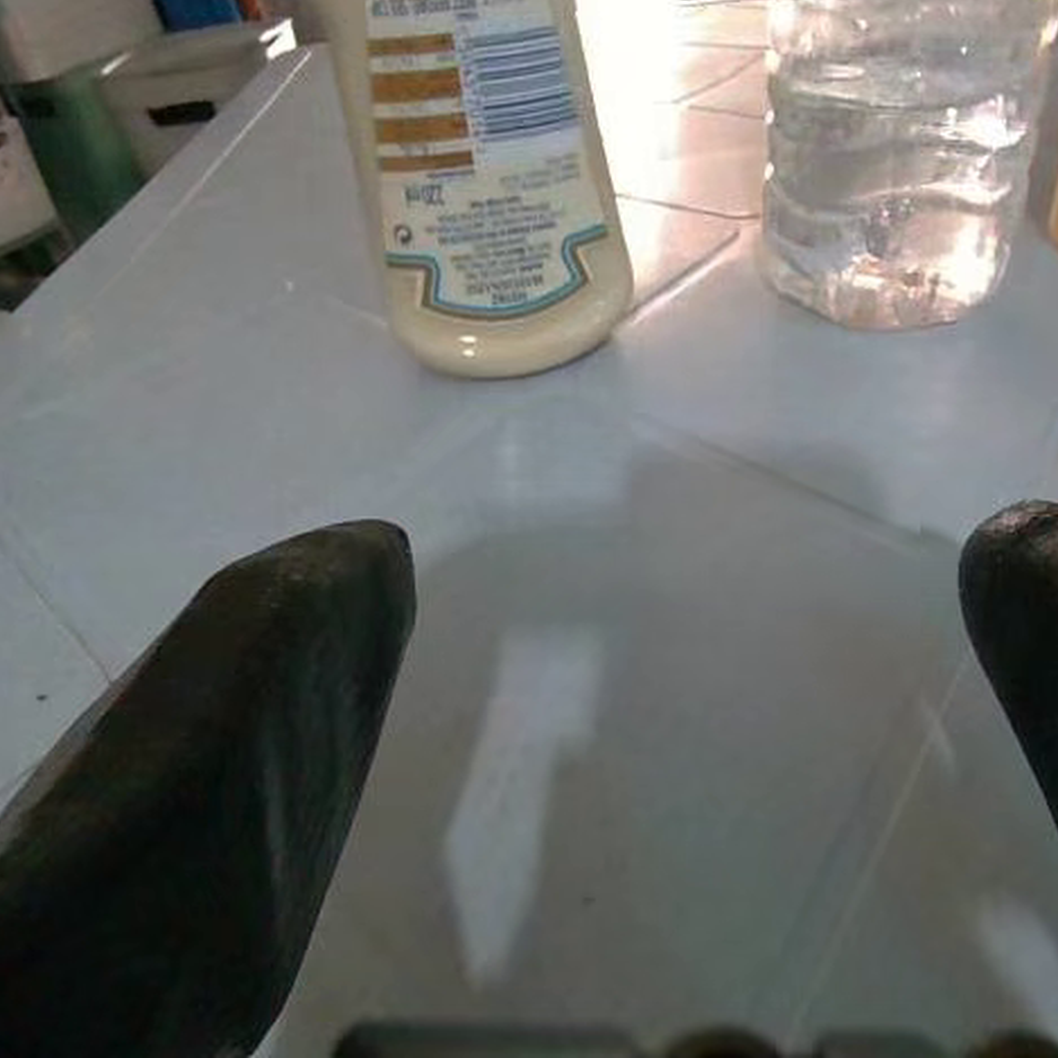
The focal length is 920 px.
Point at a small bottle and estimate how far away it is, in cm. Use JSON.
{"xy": [486, 159], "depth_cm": 17.6}
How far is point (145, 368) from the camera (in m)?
0.249
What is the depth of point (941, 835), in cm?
11.8
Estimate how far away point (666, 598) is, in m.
0.157
